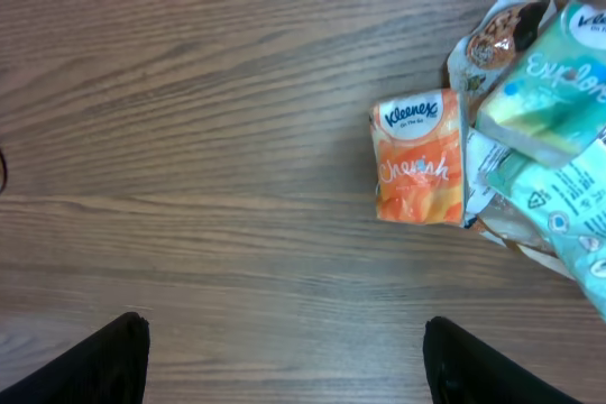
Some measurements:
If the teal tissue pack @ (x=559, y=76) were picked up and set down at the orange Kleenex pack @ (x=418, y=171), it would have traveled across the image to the left.
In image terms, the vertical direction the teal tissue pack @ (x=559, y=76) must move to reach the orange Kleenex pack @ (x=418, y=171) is down.
